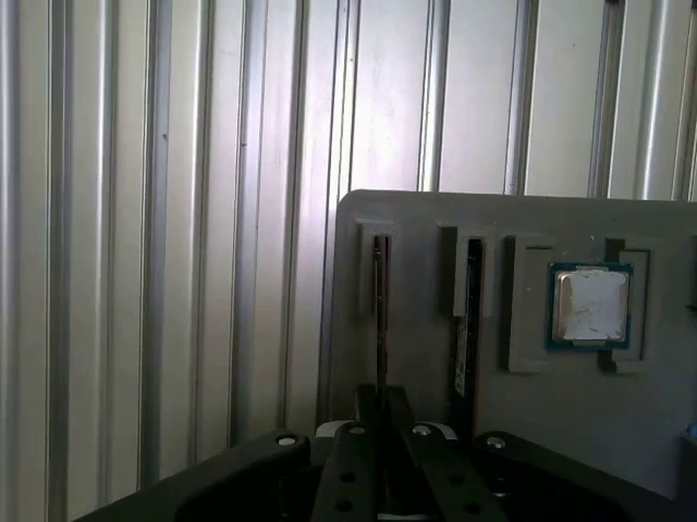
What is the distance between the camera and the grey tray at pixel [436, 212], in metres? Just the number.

0.178

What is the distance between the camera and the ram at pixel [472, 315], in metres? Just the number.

0.174

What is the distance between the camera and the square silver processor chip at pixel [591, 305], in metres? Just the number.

0.174

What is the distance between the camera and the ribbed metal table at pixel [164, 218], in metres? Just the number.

0.184

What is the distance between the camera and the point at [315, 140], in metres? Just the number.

0.185

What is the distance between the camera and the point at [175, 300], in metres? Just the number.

0.186

